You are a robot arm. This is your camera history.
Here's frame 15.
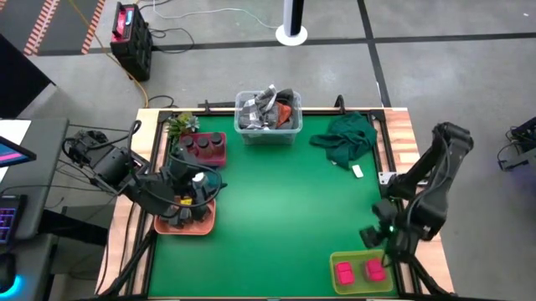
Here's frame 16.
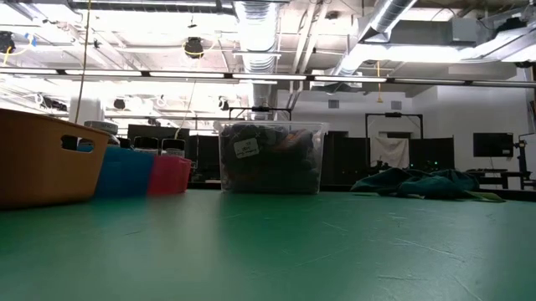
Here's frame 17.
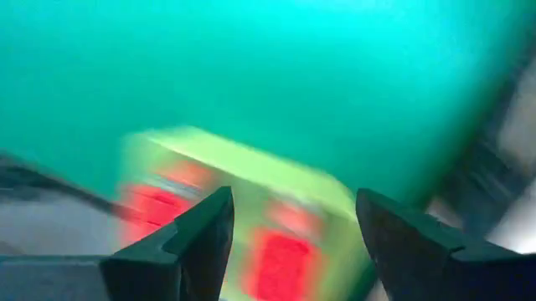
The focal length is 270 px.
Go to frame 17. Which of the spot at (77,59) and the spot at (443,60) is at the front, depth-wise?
The spot at (443,60)
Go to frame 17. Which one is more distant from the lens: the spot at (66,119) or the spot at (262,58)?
The spot at (66,119)
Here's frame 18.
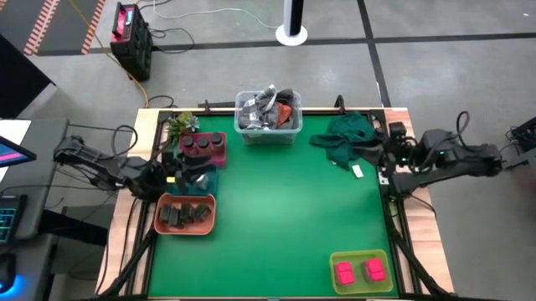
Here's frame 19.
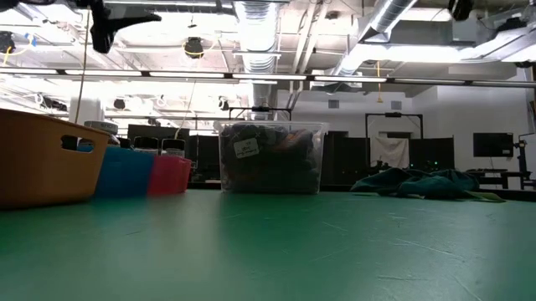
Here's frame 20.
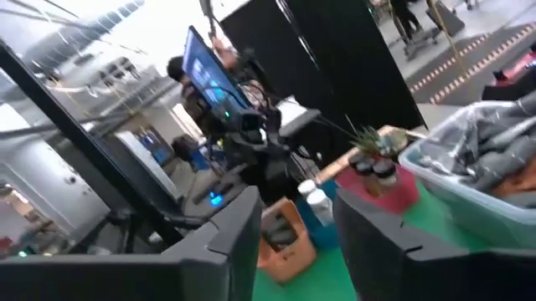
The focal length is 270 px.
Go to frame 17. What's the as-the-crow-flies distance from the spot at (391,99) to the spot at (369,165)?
Roughly 0.060 meters
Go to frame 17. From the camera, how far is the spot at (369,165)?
Roughly 0.242 meters
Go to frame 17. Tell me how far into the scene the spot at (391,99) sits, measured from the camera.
Roughly 0.218 meters
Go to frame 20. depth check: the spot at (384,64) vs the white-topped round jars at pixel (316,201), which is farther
The spot at (384,64)
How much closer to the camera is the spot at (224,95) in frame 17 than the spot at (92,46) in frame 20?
3.437 meters
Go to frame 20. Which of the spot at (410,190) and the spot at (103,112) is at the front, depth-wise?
The spot at (410,190)
